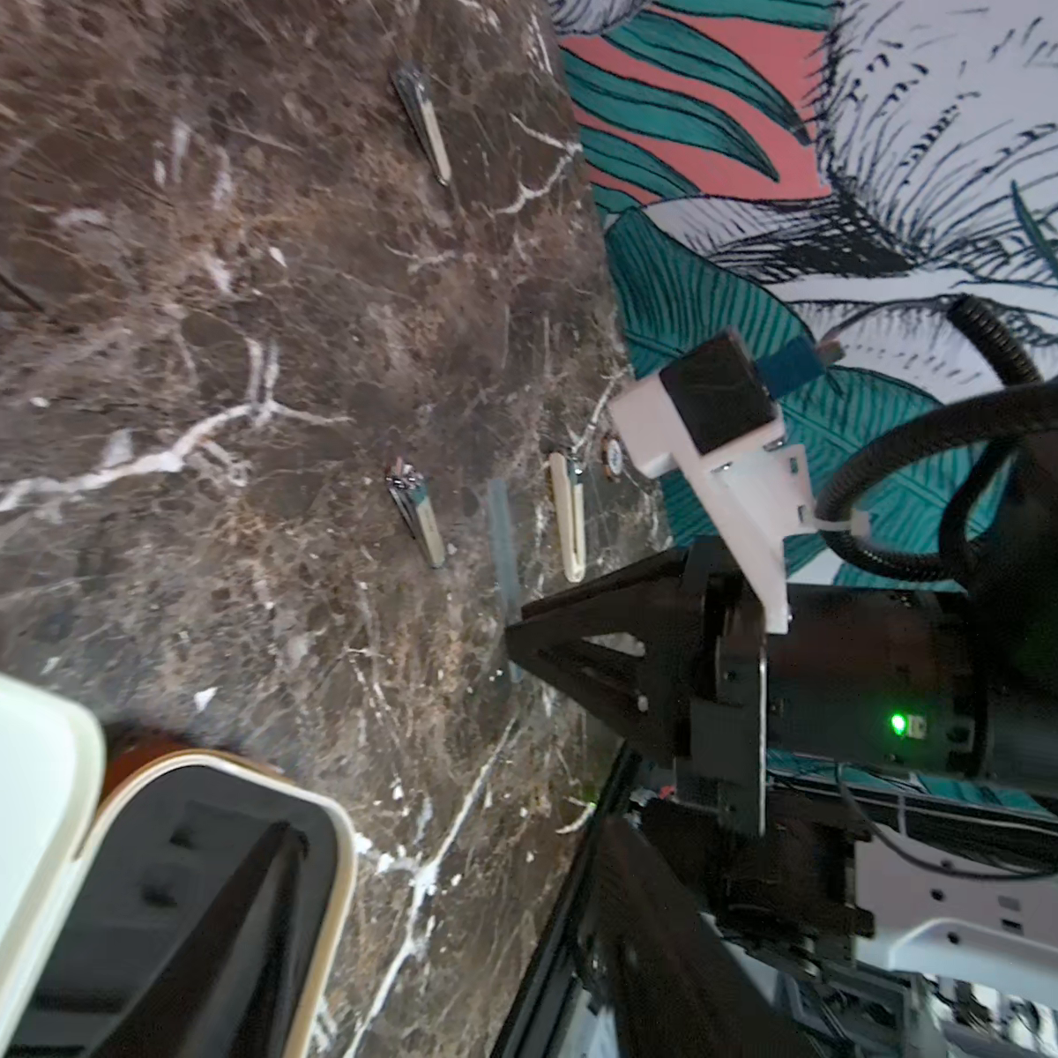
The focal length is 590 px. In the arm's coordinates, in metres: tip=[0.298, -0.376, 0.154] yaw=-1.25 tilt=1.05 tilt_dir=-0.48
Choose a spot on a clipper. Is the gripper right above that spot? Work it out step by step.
Clipper: at (420, 521)
Where the gripper would land: (90, 748)
Offset right in the image ~ 0.137 m
Offset up in the image ~ 0.082 m
Image right, in the arm's axes = (cos(yaw), sin(yaw)) = (cos(-1.25), sin(-1.25)) = (0.315, -0.949)
Image up, in the arm's axes = (-sin(yaw), cos(yaw)) = (0.949, 0.315)
Move = offset right * image right + offset up * image up = 0.137 * (0.315, -0.949) + 0.082 * (0.949, 0.315) = (0.121, -0.104) m
Goal = tip + move = (0.298, -0.376) + (0.121, -0.104) = (0.419, -0.480) m
Length of the move = sqrt(0.121**2 + (-0.104)**2) = 0.160 m
Lined up (within 0.02 m)? 0.160 >= 0.02, so no
